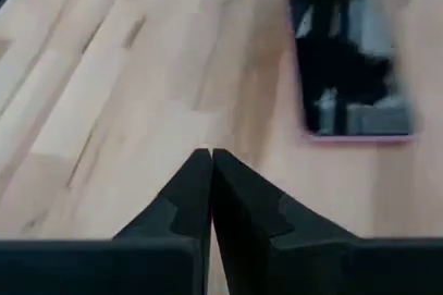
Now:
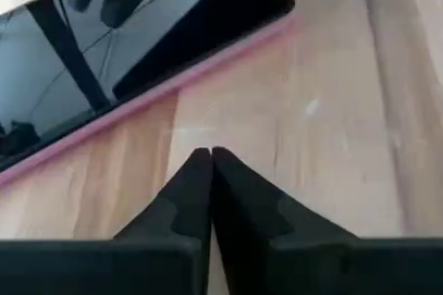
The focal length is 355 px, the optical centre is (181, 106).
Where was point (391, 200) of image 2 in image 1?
[369, 161]
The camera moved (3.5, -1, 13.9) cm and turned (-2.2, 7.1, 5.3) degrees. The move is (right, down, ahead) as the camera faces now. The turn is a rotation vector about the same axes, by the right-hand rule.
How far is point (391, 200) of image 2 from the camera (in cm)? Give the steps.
Match in image 1: (369, 161)
Lens distortion: small
Corrected for the turn = (369, 161) rotated by (2.2, -7.1, -5.3) degrees = (319, 130)
Shift in x = 319 - 391 = -72 px
Pixels from centre = 319 - 181 = 138 px
Depth = (focal length × move right - pixels from centre × move ahead) / shift = (355 × 3.5 - 138 × 13.9) / (-72) = (1242.5 - 1918.2) / (-72) = -675.7 / (-72) = 9.4 cm
